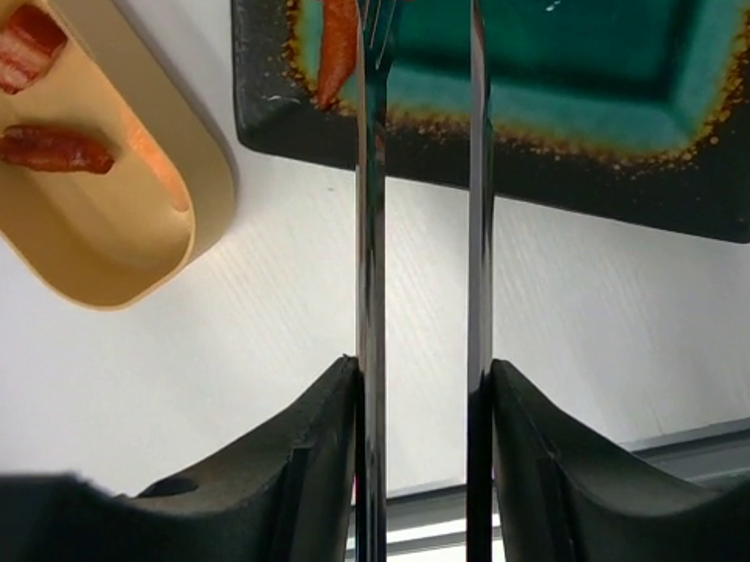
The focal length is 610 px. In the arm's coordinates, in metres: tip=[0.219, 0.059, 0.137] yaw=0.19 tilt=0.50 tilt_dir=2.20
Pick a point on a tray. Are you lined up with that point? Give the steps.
Tray: pixel (107, 236)
Where the gripper would land: (493, 219)
Error right in the image ≈ -0.194 m
Error up in the image ≈ -0.019 m
Image right, in the arm's axes = (cos(yaw), sin(yaw)) = (cos(0.19), sin(0.19)) = (0.982, 0.189)
Image up, in the arm's axes = (-sin(yaw), cos(yaw)) = (-0.189, 0.982)
Move = error right × image right + error up × image up = -0.194 × (0.982, 0.189) + (-0.019) × (-0.189, 0.982) = (-0.187, -0.055) m
Target = tip + move = (0.219, 0.059) + (-0.187, -0.055) = (0.032, 0.004) m
Distance to move = √((-0.187)² + (-0.055)²) = 0.195 m
Lined up (within 0.02 m)? 0.195 ≥ 0.02, so no
